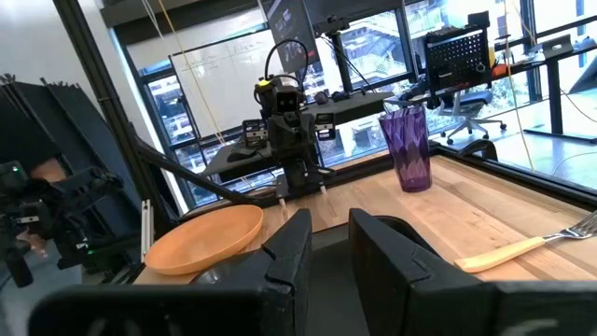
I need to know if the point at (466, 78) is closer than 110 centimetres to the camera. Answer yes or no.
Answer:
No.
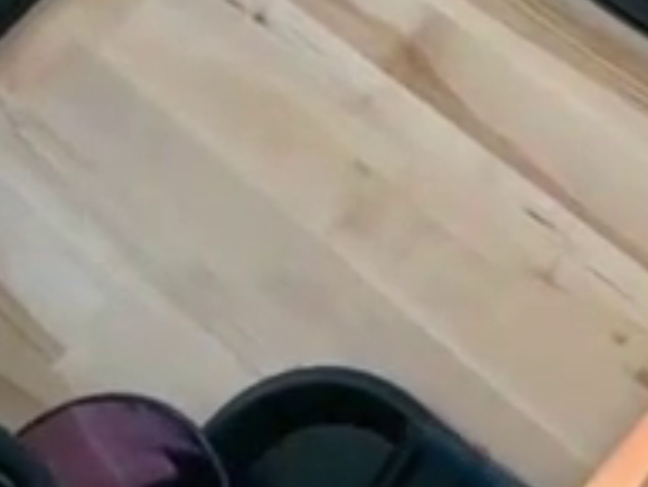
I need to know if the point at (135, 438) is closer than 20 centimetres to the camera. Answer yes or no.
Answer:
No.
